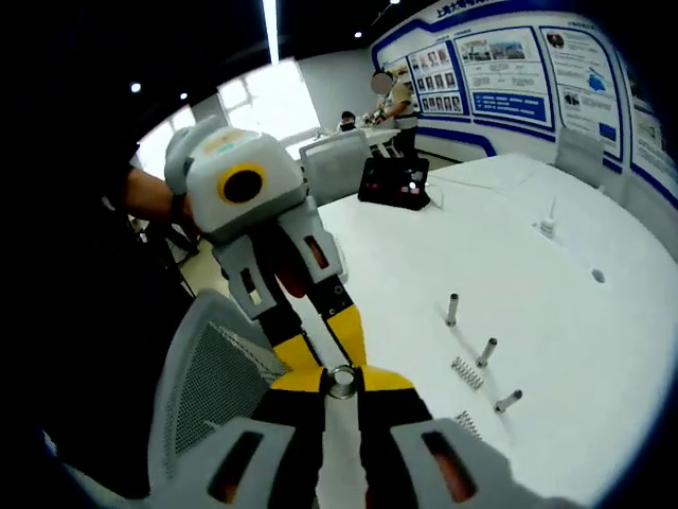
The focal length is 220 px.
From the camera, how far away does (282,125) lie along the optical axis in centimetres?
363.9

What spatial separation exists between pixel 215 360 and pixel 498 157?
1.203m

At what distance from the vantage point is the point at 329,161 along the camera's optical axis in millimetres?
1319

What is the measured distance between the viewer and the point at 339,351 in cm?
30.8

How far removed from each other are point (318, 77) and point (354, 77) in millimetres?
736

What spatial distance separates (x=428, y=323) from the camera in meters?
0.301

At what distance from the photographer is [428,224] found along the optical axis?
0.494m

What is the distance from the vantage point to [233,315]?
298 mm

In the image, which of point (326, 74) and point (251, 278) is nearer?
point (251, 278)

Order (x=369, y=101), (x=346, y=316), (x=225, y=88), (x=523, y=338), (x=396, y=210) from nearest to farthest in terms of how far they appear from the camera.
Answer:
(x=346, y=316), (x=523, y=338), (x=396, y=210), (x=225, y=88), (x=369, y=101)

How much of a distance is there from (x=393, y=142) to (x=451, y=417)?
258.0cm

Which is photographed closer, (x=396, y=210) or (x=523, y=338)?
(x=523, y=338)

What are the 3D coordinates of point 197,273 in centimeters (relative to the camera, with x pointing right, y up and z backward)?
(-187.0, -12.7, -244.7)

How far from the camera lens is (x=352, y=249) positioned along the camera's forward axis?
1.633 feet

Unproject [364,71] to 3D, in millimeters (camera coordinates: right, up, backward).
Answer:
(462, 3943, -3320)

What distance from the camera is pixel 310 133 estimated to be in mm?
3853

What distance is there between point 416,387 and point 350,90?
4.900 metres

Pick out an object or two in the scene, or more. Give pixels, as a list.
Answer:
- ring (339,380)
